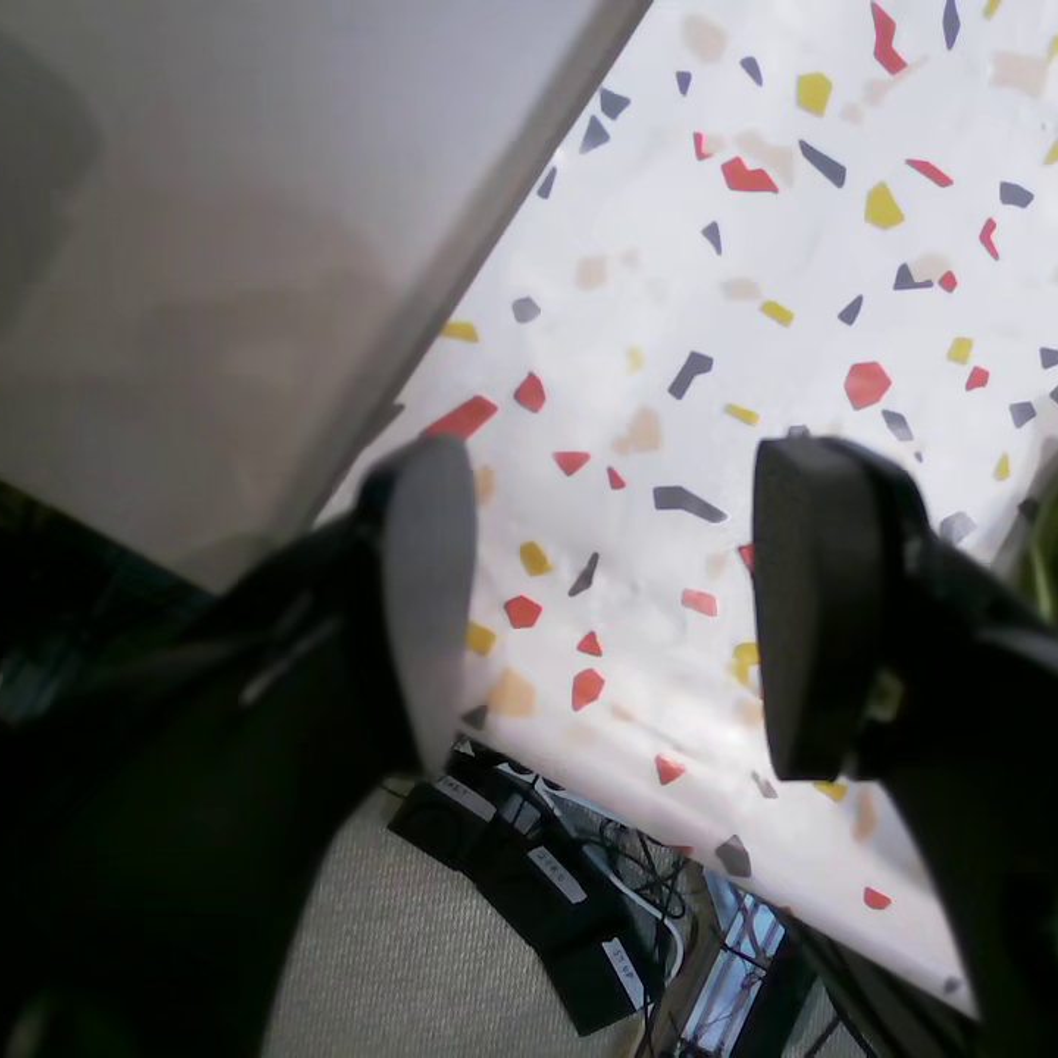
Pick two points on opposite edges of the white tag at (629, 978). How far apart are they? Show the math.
Real span ≈ 8.4 cm
Opposite edges: (608, 939), (643, 1003)
Span in pixels = √((643 - 608)² + (1003 - 939)²) = 73 px
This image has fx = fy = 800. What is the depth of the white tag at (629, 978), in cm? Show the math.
Depth = focal length · real span / span in pixels = 800 · 8.4 / 73 = 92.1 cm
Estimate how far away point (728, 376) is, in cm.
21.7
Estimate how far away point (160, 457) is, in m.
0.196
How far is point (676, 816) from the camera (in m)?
0.193
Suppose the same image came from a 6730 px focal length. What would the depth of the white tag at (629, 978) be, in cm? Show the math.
Depth = focal length · real span / span in pixels = 6730 · 8.4 / 73 = 774.4 cm
